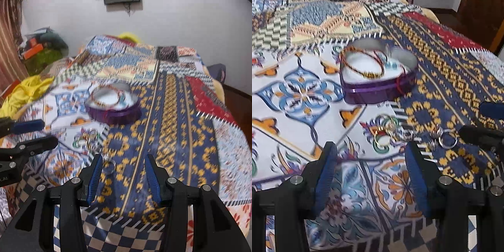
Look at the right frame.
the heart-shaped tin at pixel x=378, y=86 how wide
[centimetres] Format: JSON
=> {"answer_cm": 8.7}
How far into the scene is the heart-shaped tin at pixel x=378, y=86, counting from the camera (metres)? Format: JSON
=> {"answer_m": 0.191}
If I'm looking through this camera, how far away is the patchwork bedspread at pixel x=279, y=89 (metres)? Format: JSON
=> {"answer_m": 0.190}
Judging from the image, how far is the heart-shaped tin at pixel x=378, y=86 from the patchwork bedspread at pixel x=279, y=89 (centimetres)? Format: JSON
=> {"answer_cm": 11.7}
